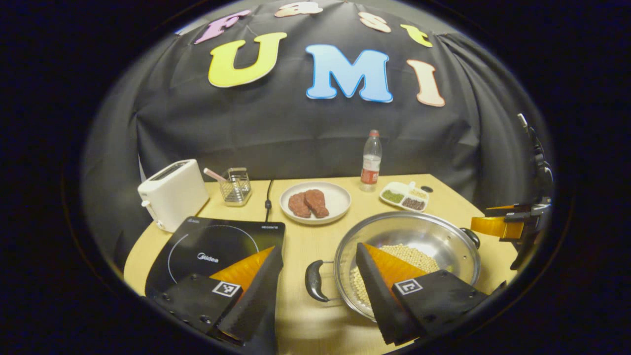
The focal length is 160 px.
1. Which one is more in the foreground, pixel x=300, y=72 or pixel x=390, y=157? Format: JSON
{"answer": "pixel x=300, y=72"}
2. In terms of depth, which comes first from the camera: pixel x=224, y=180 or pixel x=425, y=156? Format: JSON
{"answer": "pixel x=224, y=180"}
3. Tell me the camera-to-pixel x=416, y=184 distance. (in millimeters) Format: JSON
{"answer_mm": 586}
